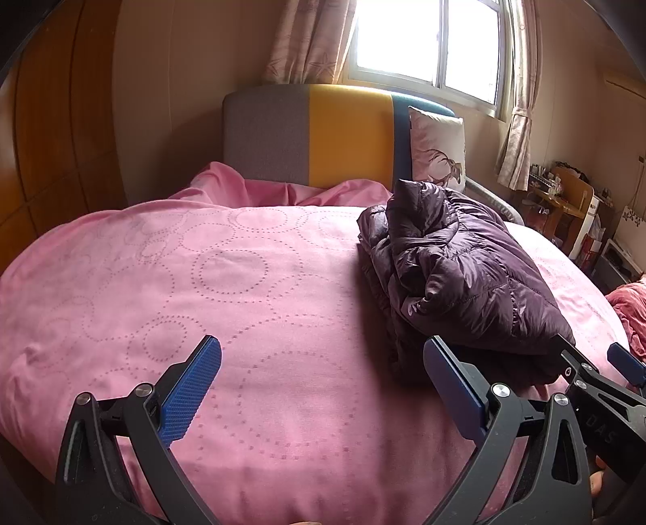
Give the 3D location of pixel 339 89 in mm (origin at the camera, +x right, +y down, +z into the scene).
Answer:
(71, -775, 867)

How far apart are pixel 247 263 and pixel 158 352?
172 millimetres

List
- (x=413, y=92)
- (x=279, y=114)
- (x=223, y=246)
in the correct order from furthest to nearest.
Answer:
(x=413, y=92), (x=279, y=114), (x=223, y=246)

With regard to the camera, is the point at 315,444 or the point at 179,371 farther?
the point at 315,444

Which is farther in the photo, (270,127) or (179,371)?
(270,127)

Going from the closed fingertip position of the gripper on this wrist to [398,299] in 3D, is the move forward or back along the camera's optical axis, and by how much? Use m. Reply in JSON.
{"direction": "forward", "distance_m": 0.064}

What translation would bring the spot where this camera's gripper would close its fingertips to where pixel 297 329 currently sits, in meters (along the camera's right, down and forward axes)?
(-0.025, 0.026, 0.115)

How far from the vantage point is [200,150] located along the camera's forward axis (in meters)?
1.104

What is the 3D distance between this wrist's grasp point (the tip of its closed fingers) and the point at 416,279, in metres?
0.088

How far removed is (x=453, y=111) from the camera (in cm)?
114.1

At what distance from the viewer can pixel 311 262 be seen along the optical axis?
0.345 meters

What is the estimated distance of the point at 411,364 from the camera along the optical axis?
0.185 meters

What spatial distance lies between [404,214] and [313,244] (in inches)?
6.67

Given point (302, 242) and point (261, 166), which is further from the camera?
point (261, 166)

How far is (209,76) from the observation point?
2.903 ft

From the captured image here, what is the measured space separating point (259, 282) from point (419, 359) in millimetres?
207

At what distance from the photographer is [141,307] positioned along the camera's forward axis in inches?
9.73

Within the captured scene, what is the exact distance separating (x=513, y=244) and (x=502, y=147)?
1.629 m

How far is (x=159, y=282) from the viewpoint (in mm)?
287

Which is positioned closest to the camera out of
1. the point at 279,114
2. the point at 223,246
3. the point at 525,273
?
the point at 525,273

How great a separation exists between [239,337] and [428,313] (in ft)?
0.582

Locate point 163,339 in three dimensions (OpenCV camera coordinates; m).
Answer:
(-0.170, 0.074, 0.218)

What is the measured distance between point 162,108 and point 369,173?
1179mm

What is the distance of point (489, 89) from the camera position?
1077 mm

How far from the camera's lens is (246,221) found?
43.5 centimetres

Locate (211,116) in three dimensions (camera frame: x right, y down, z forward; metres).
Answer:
(-0.578, -0.794, 1.016)

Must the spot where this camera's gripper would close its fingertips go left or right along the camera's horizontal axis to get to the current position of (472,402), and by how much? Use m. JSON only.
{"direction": "right", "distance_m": 0.049}
